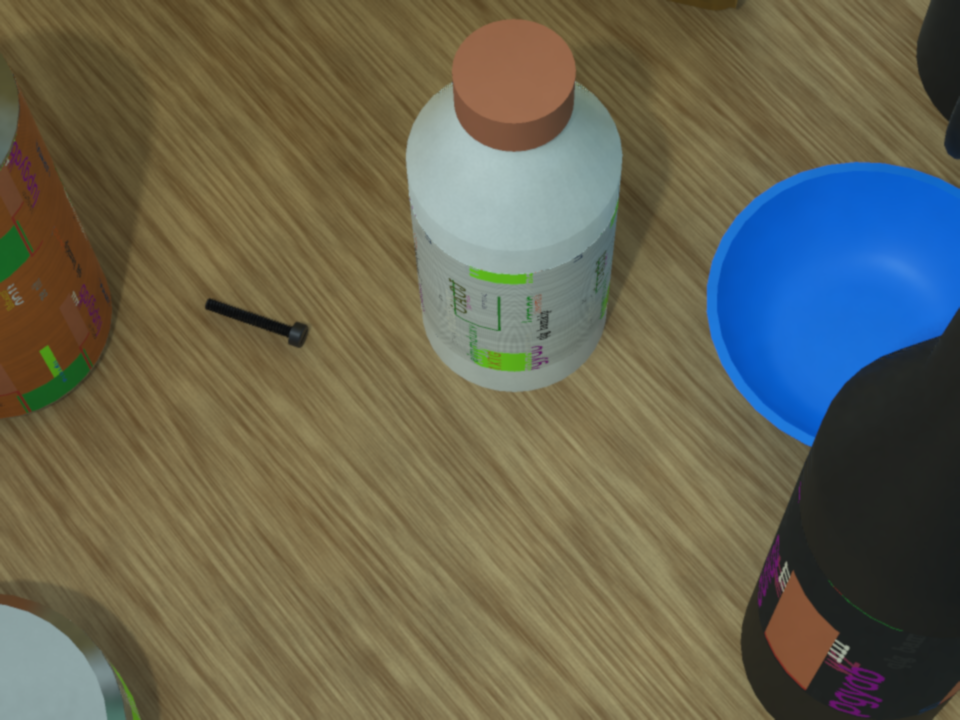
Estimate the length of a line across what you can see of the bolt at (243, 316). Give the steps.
Actual size ≈ 3.4 cm
Edges: (206, 304), (306, 337)
Size in pixels = √((306 - 206)² + (337 - 304)²) = 105 px
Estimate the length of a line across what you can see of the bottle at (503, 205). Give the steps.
Actual size ≈ 5.4 cm
Edges: (410, 205), (617, 205)
Size in pixels = 617 - 410 = 207 px
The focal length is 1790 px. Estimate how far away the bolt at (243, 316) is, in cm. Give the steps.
Distance = focal length × actual size / size in pixels = 1790 × 3.4 / 105 = 58.0 cm
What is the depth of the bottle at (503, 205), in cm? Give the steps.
Distance = focal length × actual size / size in pixels = 1790 × 5.4 / 207 = 46.7 cm
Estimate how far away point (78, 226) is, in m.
0.509
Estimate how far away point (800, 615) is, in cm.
42.5
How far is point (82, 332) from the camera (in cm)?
52.3
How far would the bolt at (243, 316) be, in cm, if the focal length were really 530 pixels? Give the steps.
Distance = focal length × actual size / size in pixels = 530 × 3.4 / 105 = 17.2 cm
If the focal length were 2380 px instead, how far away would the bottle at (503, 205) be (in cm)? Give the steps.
Distance = focal length × actual size / size in pixels = 2380 × 5.4 / 207 = 62.1 cm
